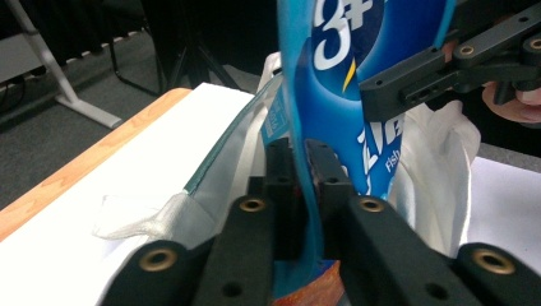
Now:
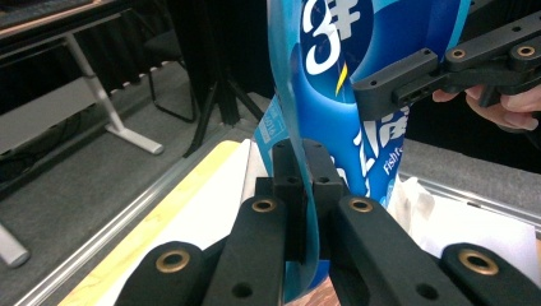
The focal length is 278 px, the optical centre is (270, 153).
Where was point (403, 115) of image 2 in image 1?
moved
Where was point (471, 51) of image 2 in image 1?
moved
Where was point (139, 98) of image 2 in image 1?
[99, 69]
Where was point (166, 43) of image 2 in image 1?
[126, 1]
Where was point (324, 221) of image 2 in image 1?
on the gripper
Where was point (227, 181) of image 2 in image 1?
[170, 131]
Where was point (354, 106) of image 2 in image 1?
moved
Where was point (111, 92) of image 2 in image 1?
[67, 61]
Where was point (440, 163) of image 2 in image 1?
hidden
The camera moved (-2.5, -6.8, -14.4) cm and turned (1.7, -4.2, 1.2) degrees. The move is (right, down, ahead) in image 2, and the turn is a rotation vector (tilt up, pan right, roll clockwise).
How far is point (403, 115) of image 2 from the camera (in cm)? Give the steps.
Same point in image 1: it moved, so can't triangulate
Depth ≈ 14.9 cm
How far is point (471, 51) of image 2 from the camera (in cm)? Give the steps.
Same point in image 1: it moved, so can't triangulate
Depth ≈ 11.6 cm
